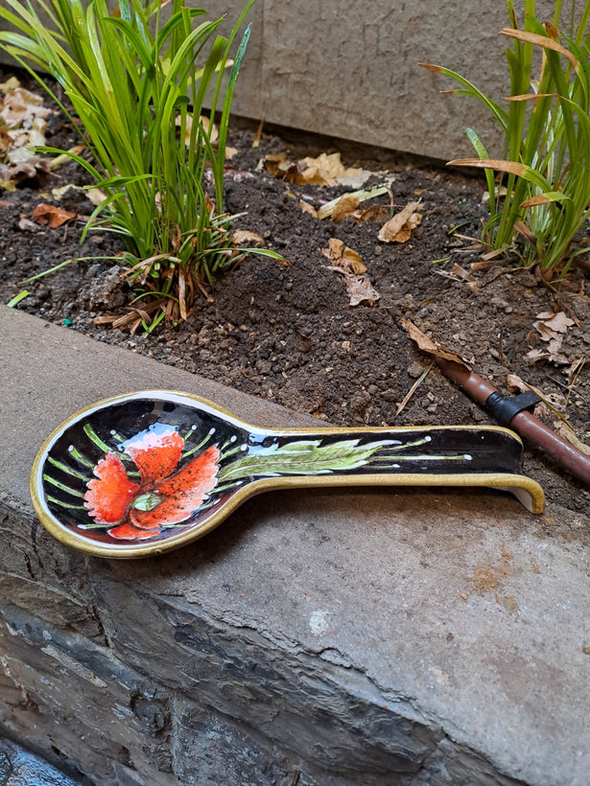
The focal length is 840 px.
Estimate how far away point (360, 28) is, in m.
0.608
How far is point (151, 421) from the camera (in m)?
0.434
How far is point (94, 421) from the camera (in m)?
0.426
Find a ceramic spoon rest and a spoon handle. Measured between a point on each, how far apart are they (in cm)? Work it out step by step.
Ceramic spoon rest: at (230, 463), depth ≈ 40.8 cm
Spoon handle: at (386, 460), depth ≈ 39.2 cm
Offset across the image ≈ 7.4 cm
Depth offset = 40.8 − 39.2 = 1.6 cm
Total distance = √(offset across the image² + depth offset²) = √(7.4² + 1.6²) = 7.6 cm
